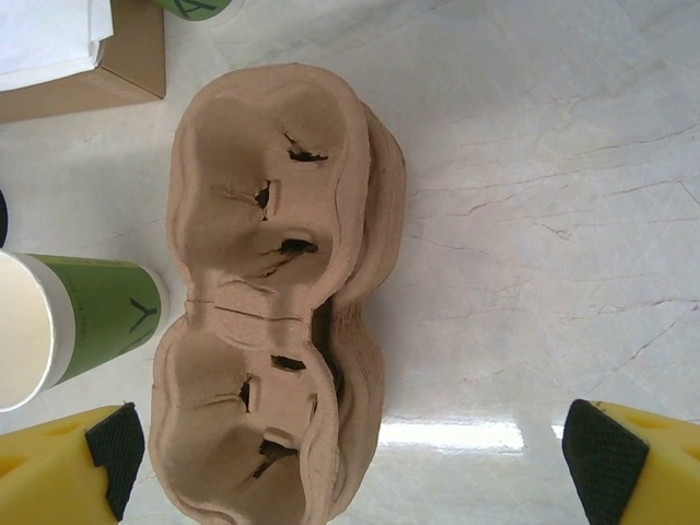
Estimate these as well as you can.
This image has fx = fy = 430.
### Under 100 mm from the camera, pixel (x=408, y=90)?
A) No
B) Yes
A) No

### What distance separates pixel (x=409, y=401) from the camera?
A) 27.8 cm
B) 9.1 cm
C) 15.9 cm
A) 27.8 cm

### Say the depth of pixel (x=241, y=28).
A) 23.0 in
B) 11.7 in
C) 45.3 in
B) 11.7 in

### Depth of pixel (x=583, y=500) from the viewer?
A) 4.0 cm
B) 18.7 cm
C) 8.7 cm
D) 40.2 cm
C) 8.7 cm

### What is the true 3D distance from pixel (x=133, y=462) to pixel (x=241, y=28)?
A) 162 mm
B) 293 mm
B) 293 mm

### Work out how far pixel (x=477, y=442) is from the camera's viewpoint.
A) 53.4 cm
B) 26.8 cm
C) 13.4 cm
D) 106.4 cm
B) 26.8 cm

